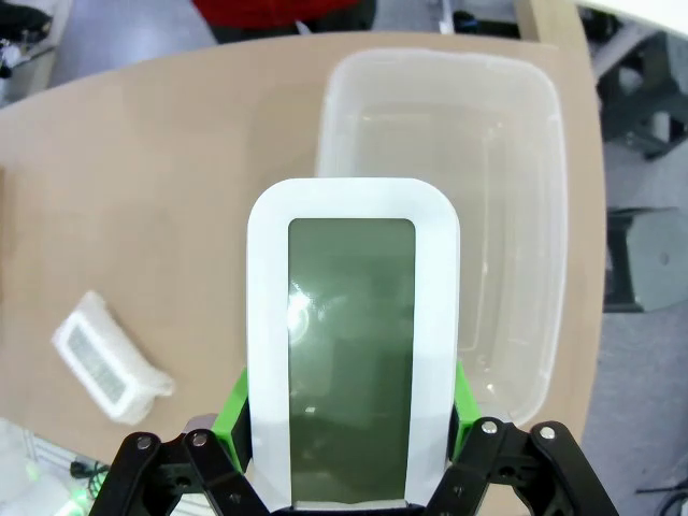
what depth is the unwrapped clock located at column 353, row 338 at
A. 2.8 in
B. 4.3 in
B.
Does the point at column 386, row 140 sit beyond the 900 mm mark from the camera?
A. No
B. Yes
A.
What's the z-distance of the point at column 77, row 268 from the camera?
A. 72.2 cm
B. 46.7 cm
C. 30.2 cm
B.
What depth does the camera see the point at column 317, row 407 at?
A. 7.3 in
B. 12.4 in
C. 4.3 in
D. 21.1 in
C.
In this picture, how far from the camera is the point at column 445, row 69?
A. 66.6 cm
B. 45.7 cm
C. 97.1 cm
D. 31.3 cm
D.
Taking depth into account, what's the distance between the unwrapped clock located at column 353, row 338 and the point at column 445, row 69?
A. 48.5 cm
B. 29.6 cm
B.
